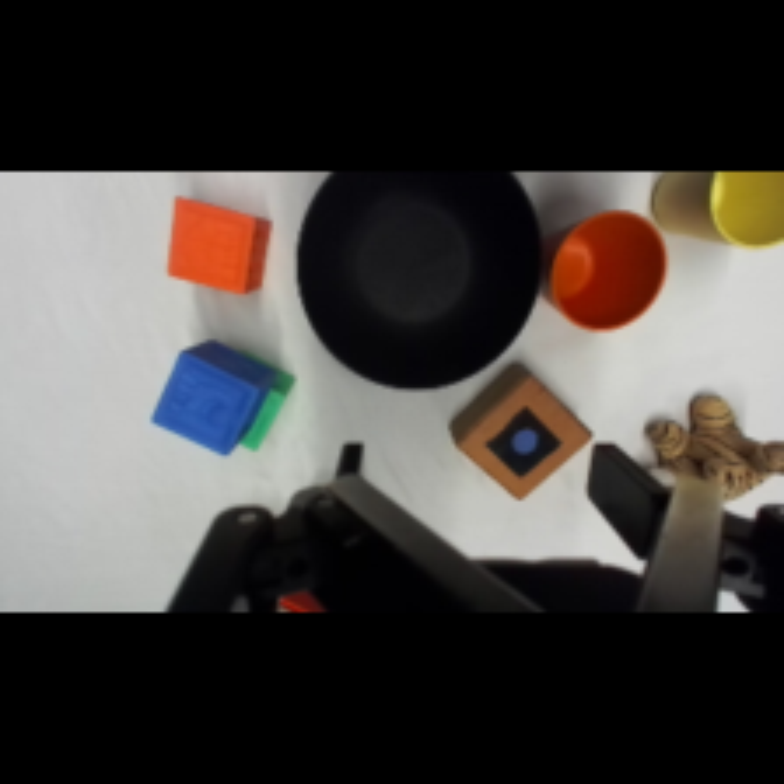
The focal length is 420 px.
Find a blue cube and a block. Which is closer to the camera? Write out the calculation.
Blue cube: pixel (215, 397), depth ≈ 28.3 cm
Block: pixel (516, 432), depth ≈ 36.9 cm
Depths: 28.3 < 36.9
Answer: blue cube
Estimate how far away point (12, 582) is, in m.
0.45
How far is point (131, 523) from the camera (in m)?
0.43
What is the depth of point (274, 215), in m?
0.34
